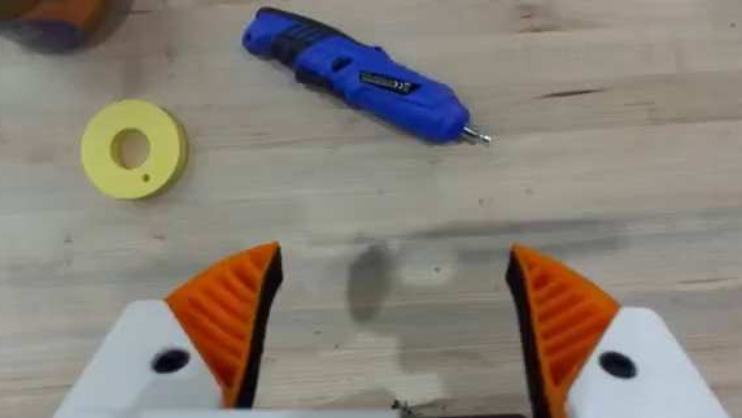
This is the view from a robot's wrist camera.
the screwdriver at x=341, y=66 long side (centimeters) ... 21
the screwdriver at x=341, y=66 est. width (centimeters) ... 5
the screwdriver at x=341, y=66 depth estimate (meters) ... 0.40
